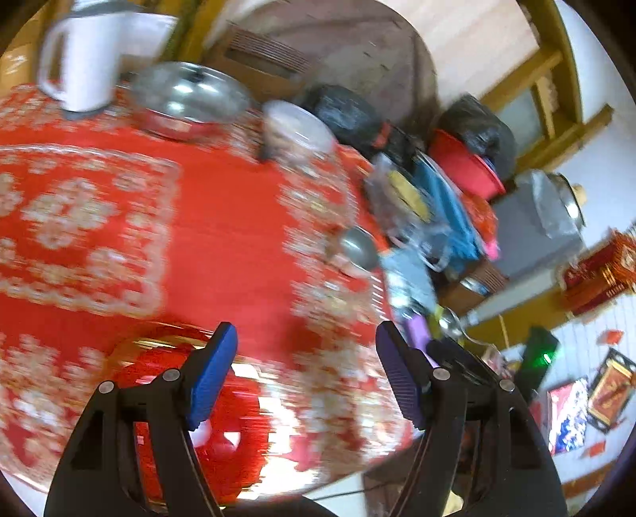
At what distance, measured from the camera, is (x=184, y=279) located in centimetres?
30.1

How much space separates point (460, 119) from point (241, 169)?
40.04 inches

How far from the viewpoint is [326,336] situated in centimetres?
38.8

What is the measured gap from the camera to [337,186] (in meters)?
0.605

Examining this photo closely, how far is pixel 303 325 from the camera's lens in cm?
37.4

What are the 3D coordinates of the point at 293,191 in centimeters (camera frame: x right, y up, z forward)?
(-2.8, 14.7, 50.1)

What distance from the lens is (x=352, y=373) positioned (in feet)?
1.251

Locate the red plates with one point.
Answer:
(223,418)

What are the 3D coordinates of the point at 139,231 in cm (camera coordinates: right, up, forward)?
(-23.7, 4.2, 28.6)

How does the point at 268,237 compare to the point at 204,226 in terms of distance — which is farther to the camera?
the point at 268,237

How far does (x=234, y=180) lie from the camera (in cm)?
42.7

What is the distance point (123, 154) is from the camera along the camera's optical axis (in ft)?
1.017

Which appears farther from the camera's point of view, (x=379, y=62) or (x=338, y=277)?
(x=379, y=62)

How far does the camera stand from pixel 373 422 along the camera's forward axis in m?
0.356

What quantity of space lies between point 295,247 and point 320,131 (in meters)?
0.297

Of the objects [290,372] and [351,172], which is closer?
[290,372]

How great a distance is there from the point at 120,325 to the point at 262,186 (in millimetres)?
351

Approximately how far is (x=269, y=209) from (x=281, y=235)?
0.056m
